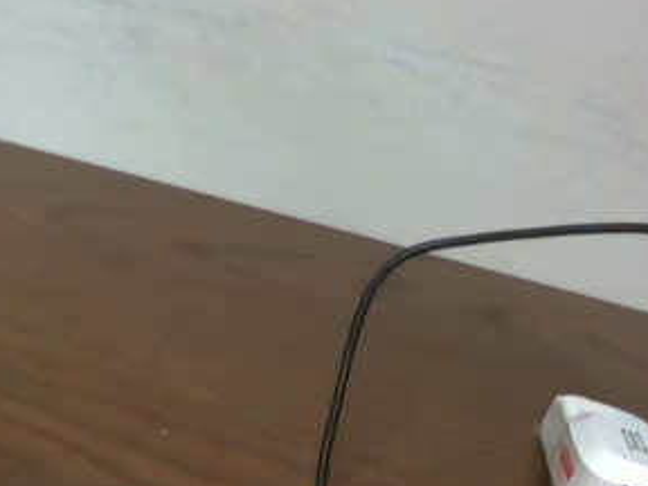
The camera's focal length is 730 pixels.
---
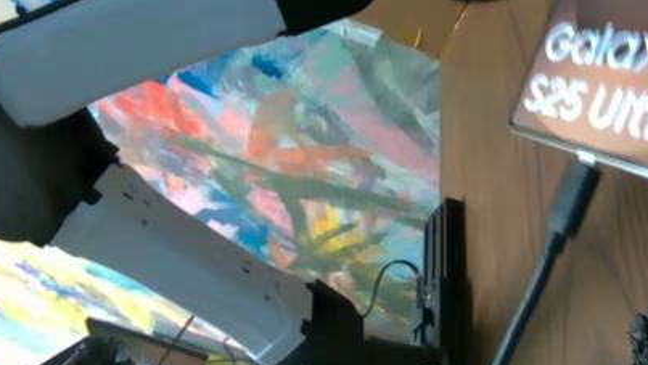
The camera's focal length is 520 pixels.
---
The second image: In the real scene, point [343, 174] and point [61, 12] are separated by 88.5 centimetres, point to point.
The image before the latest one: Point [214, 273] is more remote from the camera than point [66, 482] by 20.0 centimetres.
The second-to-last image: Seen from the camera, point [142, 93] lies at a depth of 59.7 centimetres.
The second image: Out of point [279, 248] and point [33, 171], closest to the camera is point [33, 171].
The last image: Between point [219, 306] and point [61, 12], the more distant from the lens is point [219, 306].
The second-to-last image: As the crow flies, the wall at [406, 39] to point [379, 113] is 5.7 centimetres.
